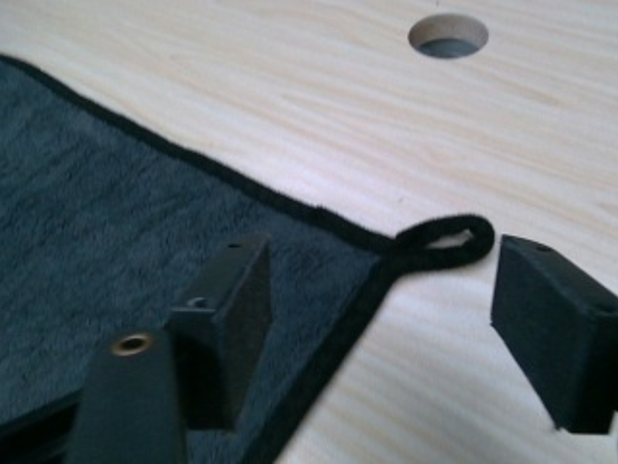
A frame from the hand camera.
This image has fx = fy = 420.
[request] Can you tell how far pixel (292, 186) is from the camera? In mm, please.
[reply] 213
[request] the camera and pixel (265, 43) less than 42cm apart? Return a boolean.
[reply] true
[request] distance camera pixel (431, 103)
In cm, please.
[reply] 22.8
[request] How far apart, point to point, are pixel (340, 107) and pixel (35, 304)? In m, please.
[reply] 0.180
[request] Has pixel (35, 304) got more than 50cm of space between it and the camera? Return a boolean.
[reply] false
